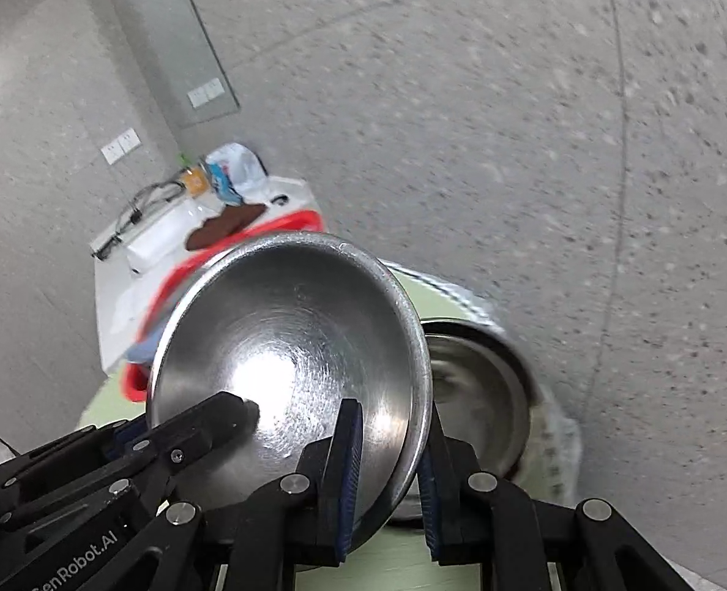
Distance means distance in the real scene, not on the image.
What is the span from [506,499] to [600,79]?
33.9cm

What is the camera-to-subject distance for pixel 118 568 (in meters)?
0.044

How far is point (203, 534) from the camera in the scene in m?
0.061

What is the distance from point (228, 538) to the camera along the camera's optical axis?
0.062 meters

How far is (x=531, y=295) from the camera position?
0.501m

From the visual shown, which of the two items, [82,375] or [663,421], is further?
[82,375]

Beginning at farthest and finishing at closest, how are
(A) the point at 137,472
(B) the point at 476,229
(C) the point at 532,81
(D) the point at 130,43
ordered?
1. (D) the point at 130,43
2. (B) the point at 476,229
3. (C) the point at 532,81
4. (A) the point at 137,472

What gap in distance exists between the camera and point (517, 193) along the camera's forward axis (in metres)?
0.405

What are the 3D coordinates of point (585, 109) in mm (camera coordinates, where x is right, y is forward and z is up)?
(202, 268, 176)

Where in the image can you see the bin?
[171, 289]

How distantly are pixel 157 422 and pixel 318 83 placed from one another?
1.870 ft

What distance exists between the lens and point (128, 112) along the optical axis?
1266 mm

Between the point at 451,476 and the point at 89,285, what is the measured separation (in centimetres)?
186.9

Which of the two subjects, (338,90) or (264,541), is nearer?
(264,541)

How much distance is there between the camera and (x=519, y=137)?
35.0 centimetres

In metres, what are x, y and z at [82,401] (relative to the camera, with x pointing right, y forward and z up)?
(-1.498, 1.500, -0.531)

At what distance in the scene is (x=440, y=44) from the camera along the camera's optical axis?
0.336 m

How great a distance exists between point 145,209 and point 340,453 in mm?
1671
